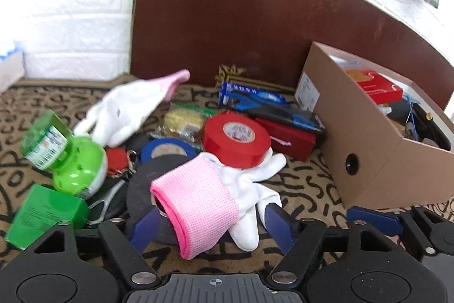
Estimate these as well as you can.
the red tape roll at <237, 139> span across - 3 inches
